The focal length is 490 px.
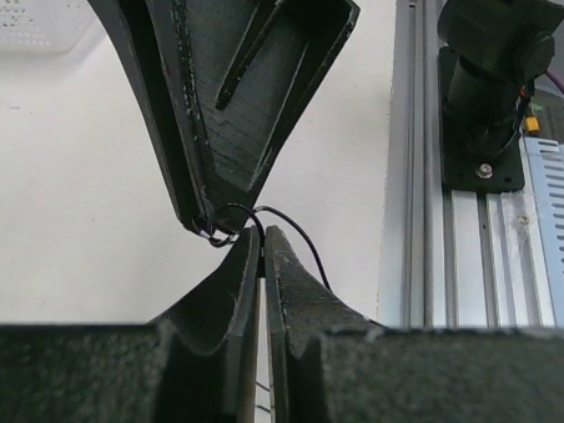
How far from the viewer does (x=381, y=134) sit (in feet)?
1.625

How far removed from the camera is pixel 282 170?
1.553 feet

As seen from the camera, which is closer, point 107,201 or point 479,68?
point 479,68

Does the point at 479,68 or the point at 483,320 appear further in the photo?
the point at 479,68

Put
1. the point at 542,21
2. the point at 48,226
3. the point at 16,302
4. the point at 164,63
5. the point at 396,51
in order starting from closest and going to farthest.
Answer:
the point at 164,63 < the point at 542,21 < the point at 16,302 < the point at 48,226 < the point at 396,51

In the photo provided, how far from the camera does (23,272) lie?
16.35 inches

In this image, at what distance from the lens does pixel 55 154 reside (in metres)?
0.494

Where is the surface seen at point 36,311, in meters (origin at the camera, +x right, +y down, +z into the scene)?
(-0.199, 0.081, 0.394)

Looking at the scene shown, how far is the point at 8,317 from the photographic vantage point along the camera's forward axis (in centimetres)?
39.2

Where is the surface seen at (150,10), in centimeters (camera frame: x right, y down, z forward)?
(-3.6, -5.5, 13.0)

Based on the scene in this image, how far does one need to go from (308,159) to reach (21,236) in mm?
276

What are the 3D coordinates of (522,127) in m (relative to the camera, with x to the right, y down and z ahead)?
(0.240, -0.084, 0.490)

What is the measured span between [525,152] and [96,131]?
43.4 cm

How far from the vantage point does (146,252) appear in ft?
1.385

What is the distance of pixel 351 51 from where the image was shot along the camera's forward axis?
0.571 meters

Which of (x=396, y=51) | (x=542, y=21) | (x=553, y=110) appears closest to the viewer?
(x=542, y=21)

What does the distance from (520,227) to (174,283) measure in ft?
0.976

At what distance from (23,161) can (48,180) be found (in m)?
0.043

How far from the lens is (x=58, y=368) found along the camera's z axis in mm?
32

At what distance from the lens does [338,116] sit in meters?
0.511

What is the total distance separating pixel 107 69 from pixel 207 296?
0.547m

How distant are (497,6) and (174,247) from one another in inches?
12.80
